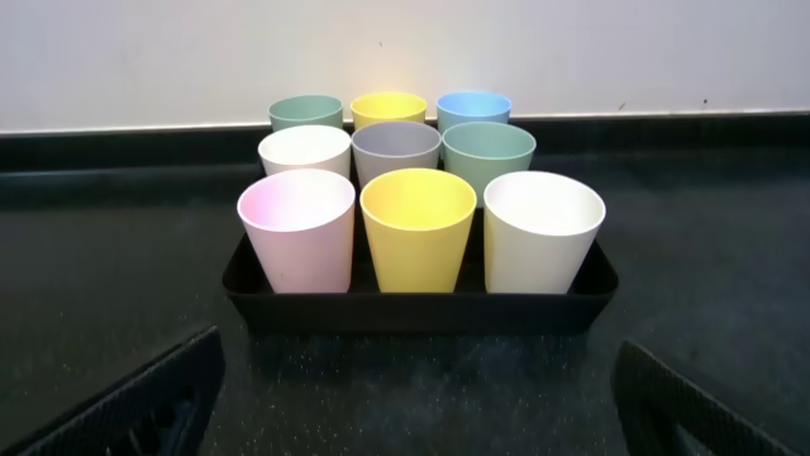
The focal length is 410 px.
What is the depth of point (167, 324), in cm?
29.8
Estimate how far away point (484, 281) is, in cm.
32.5
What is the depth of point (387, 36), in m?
0.429
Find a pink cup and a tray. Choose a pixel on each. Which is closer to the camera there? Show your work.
Pink cup: pixel (300, 231), depth ≈ 23.8 cm
Tray: pixel (418, 312), depth ≈ 27.6 cm
Compare the depths: 23.8 < 27.6
Closer: pink cup
